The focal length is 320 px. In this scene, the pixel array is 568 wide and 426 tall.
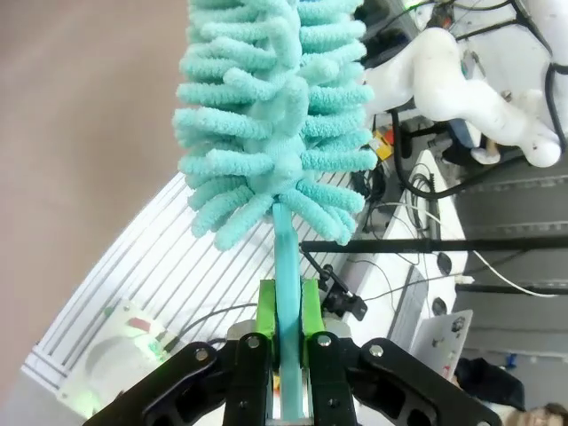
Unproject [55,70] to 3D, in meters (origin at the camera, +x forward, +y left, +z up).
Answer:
(0.327, 0.313, 0.202)

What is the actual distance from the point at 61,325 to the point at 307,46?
1.857 feet

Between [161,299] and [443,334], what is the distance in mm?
788

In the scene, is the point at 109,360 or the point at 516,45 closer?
the point at 109,360

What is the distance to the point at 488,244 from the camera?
1.221 ft

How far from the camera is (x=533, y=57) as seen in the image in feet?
7.36

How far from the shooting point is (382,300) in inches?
32.46

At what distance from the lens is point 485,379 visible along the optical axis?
123.6 centimetres

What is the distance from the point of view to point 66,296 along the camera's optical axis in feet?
1.10

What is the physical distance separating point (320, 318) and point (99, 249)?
14.14 inches

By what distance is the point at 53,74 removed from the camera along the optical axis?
0.33m

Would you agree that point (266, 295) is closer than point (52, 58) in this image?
Yes

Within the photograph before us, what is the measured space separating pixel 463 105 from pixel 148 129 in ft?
1.99

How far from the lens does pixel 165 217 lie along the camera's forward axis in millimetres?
576

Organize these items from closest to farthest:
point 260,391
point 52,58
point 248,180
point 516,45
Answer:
point 260,391, point 248,180, point 52,58, point 516,45

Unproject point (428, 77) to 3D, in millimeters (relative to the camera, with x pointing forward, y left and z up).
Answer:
(582, -299, 292)

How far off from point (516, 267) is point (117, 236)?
294.2cm

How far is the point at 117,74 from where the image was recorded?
1.275ft

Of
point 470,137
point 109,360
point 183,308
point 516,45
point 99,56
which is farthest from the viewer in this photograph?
point 516,45

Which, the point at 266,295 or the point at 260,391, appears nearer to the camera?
the point at 260,391

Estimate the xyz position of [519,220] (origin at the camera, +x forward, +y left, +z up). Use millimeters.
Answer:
(2517, -2256, -24)

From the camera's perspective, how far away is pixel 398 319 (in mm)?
873

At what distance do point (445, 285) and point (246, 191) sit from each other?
1.20m
